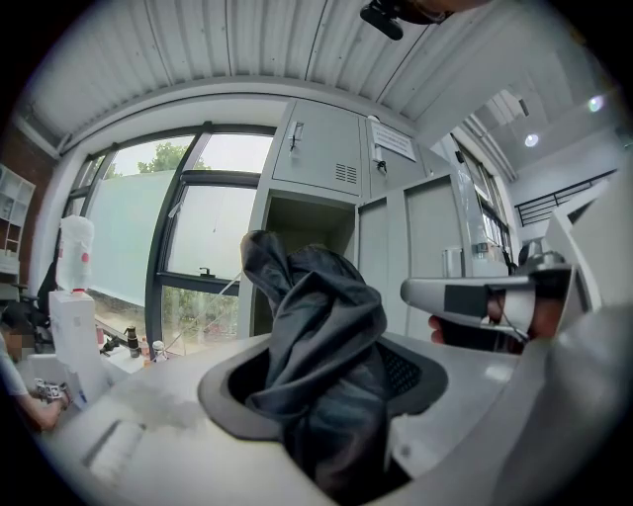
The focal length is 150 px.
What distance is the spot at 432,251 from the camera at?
around 23 cm
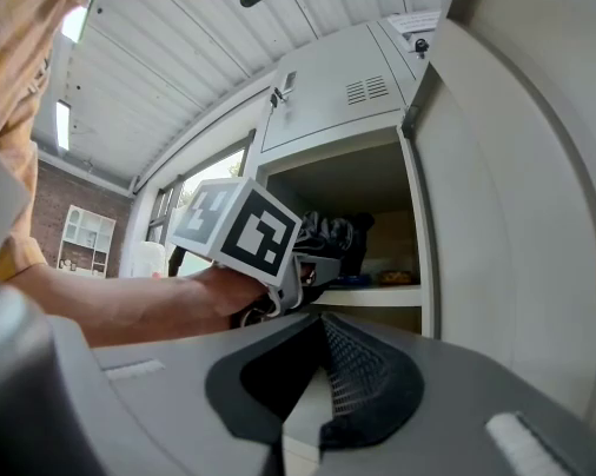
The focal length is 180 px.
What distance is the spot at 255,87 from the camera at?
around 122 cm
